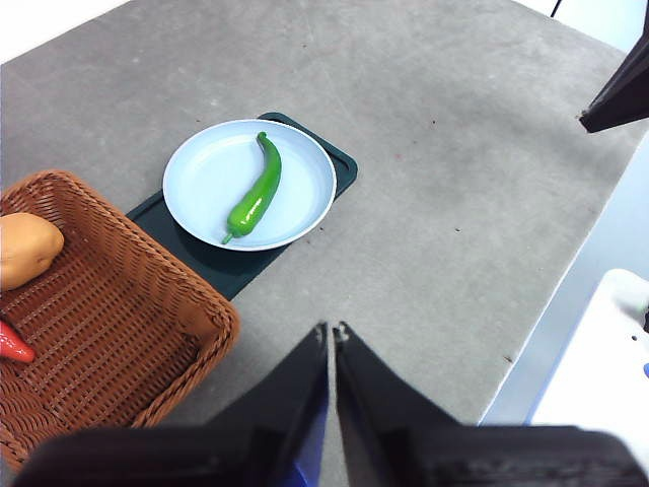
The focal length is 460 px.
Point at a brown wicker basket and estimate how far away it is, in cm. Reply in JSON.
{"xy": [125, 329], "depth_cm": 45.0}
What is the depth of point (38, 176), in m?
0.483
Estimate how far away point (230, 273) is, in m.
0.501
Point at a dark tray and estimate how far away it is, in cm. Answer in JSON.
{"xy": [228, 269], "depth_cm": 50.4}
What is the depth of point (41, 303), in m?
0.458
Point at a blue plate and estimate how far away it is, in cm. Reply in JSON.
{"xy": [213, 169], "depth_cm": 57.8}
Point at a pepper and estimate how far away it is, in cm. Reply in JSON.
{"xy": [244, 217], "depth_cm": 51.2}
